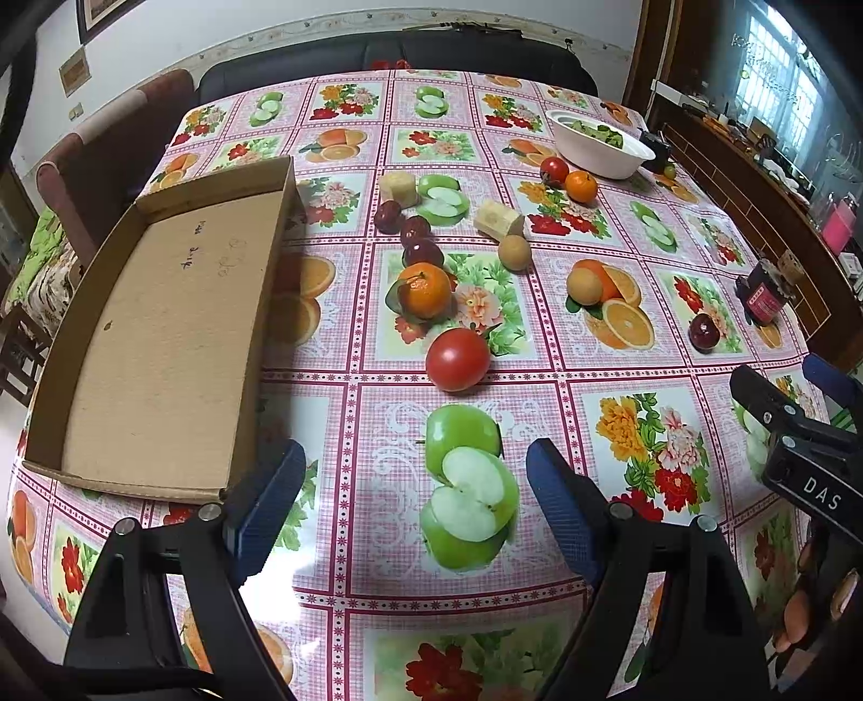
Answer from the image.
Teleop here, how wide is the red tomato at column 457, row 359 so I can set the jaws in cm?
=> 3.5
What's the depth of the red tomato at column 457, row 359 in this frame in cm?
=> 16.6
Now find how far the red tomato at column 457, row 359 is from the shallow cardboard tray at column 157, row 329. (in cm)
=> 21.9
